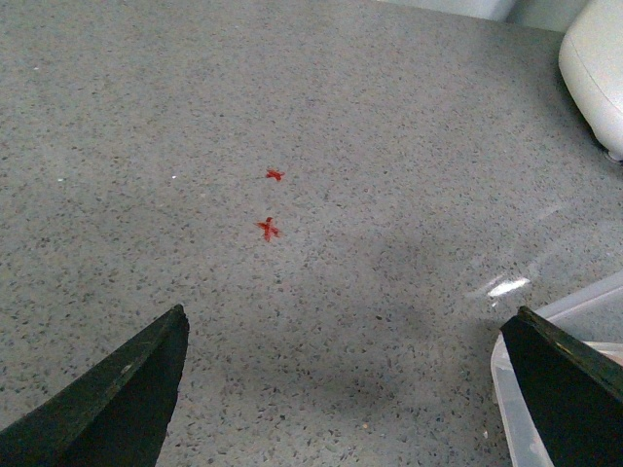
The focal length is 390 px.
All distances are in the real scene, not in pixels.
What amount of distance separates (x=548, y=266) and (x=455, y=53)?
26.0cm

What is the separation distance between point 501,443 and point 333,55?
1.114 ft

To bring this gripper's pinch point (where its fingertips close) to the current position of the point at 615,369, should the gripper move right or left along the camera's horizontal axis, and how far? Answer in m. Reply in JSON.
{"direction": "right", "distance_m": 0.050}

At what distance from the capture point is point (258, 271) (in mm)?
228

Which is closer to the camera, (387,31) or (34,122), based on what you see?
(34,122)

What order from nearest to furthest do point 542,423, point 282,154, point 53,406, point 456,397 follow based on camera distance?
point 53,406 → point 542,423 → point 456,397 → point 282,154

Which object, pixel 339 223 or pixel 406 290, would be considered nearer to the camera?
pixel 406 290

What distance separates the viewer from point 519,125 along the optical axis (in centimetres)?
35.3

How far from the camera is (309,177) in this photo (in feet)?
0.906

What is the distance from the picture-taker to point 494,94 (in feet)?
1.235

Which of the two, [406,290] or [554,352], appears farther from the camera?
[406,290]

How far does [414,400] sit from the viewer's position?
0.200 metres

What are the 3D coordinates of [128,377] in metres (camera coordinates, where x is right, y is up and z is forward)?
(-0.034, -0.026, 0.072)

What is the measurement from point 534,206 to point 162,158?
27.7cm

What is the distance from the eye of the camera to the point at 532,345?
3.50 inches

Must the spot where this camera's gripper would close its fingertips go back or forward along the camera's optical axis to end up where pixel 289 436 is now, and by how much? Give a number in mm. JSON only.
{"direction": "forward", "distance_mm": 80}

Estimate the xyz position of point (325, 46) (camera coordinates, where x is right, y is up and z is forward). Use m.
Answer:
(0.015, 0.190, 0.380)

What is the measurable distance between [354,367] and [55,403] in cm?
15.9

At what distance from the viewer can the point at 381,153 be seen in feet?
0.992

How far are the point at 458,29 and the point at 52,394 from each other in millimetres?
503

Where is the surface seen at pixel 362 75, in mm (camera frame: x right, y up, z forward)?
(48, 153, 361)

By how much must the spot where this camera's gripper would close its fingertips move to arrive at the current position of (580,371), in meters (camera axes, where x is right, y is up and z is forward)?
(0.044, -0.005, -0.026)

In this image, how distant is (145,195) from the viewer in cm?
24.6

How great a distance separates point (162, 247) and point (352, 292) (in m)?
0.115

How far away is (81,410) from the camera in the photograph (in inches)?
2.53

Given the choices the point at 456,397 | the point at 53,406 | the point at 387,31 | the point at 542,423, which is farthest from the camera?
the point at 387,31

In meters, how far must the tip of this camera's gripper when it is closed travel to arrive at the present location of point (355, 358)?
0.115
